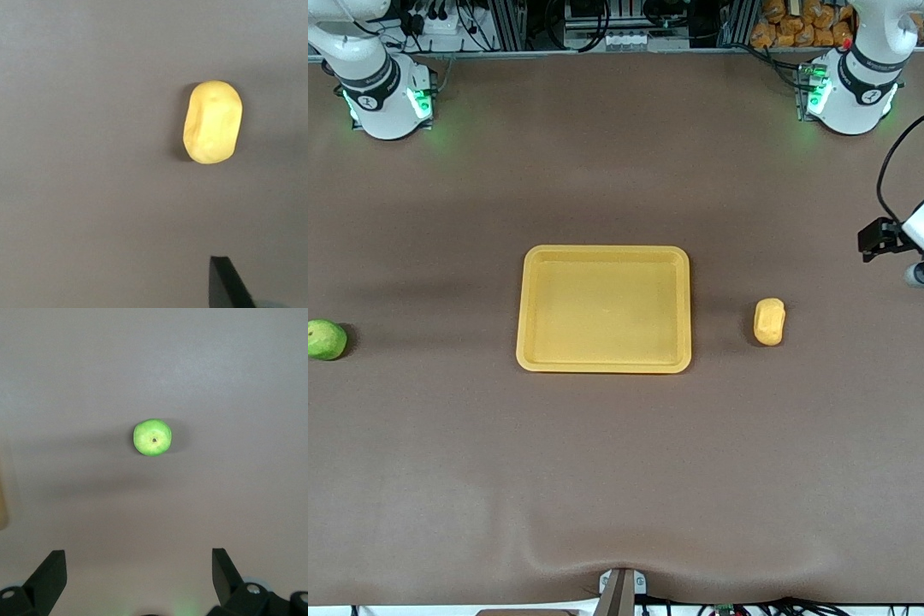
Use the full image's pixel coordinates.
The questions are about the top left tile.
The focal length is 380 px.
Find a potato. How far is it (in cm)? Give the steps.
Location: (213, 123)
Edges: (202, 163), (222, 81)
Size in pixels = √((222 − 202)² + (163 − 81)²) = 84 px
Physical size ≈ 9.5 cm
Depth = focal length × physical size ÷ size in pixels = 380 × 9.5 ÷ 84 = 43.0 cm
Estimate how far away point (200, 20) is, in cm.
42.6
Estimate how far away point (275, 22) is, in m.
0.424
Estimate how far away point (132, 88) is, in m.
0.445
